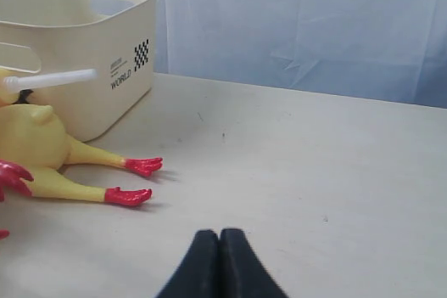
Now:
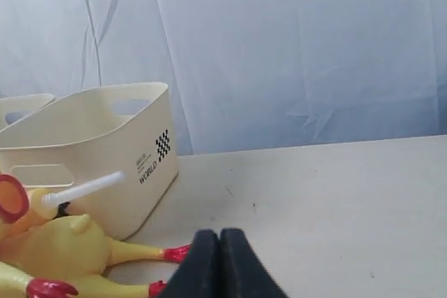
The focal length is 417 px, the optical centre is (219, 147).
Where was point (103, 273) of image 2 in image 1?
[59, 170]
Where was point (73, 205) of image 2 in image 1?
[36, 95]
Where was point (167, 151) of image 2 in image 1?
[144, 62]
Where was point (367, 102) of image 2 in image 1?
[354, 58]
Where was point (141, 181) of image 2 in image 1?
[112, 86]
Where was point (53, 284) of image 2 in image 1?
[7, 166]
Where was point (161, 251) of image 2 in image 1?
[123, 160]
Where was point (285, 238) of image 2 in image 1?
[248, 172]
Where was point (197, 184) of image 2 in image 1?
[168, 103]
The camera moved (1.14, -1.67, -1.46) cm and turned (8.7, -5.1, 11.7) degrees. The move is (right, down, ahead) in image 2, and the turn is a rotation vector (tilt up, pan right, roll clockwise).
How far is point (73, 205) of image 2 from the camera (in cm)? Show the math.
Match in image 1: (36, 95)
Lens distortion: small
Without the rotation = (36, 95) rotated by (-8.7, 5.1, -11.7) degrees = (79, 192)
Shift in y = 192 - 205 = -13 px
Pixels from centre = 192 - 147 = 45 px
Depth = (focal length × move down - pixels from centre × move ahead) / shift = (417 × (-1.67) - 45 × (-1.46)) / (-13) = (-696.39 - (-65.7)) / (-13) = -630.69 / (-13) = 48.5 cm
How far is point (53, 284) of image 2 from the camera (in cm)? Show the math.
Match in image 1: (7, 166)
Lens distortion: small
Without the rotation = (7, 166) rotated by (-8.7, 5.1, -11.7) degrees = (61, 267)
Shift in y = 267 - 284 = -17 px
Pixels from centre = 267 - 147 = 120 px
Depth = (focal length × move down - pixels from centre × move ahead) / shift = (417 × (-1.67) - 120 × (-1.46)) / (-17) = (-696.39 - (-175.2)) / (-17) = -521.19 / (-17) = 30.7 cm
